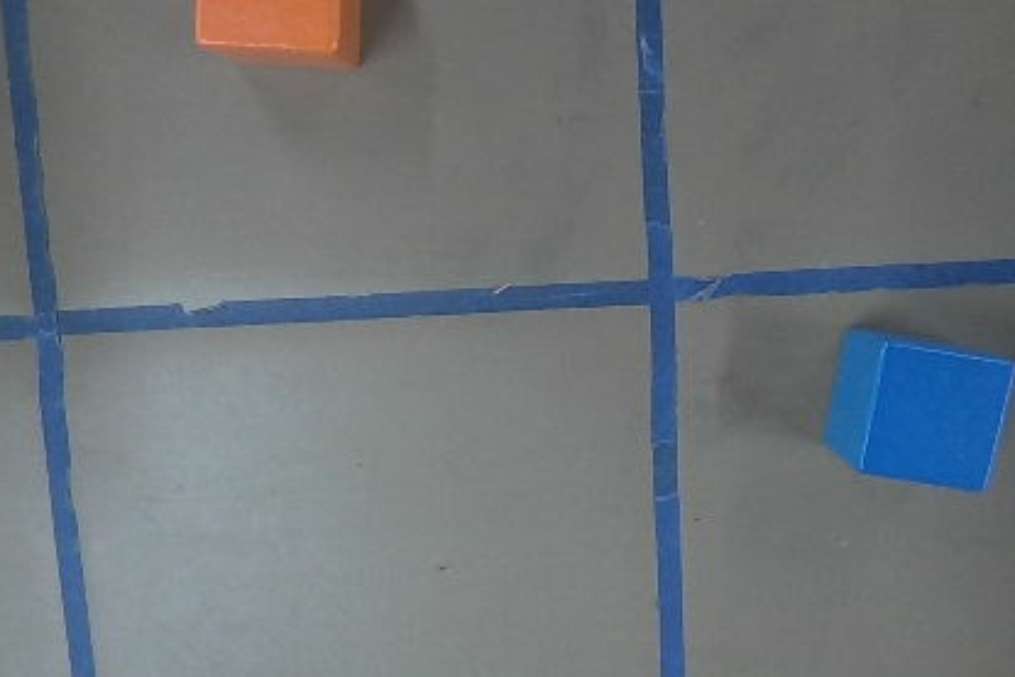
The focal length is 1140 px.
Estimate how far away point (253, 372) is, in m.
0.45
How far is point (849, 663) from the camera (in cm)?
47.0
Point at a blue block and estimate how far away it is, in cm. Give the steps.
Location: (918, 414)
Edges: (835, 395), (1001, 428)
Size in the image = √((1001 − 835)² + (428 − 395)²) = 169 px
Actual size ≈ 6.1 cm
Depth = focal length × actual size ÷ size in the image = 1140 × 6.1 ÷ 169 = 41.1 cm
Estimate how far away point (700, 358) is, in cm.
45.1
